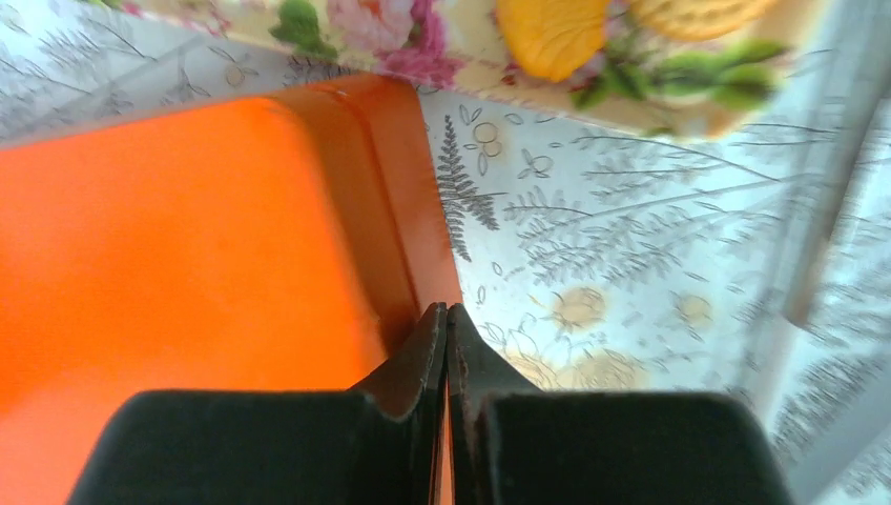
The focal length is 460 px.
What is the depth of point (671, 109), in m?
0.15
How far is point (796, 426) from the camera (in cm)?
19.6
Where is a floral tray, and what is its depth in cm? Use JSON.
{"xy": [660, 84], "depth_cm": 14.9}
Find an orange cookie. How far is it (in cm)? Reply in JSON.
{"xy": [552, 28], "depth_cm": 13.3}
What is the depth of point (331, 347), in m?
0.13
